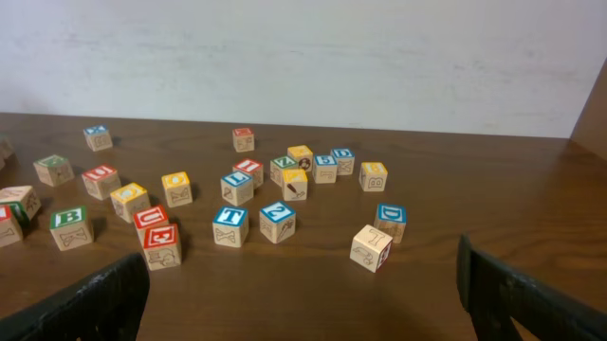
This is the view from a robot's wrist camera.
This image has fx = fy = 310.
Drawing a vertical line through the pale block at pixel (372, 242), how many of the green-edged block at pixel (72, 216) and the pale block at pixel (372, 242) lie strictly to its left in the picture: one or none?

one

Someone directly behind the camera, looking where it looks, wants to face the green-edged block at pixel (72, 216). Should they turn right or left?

left

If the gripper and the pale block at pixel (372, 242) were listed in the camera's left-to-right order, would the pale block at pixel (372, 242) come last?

yes

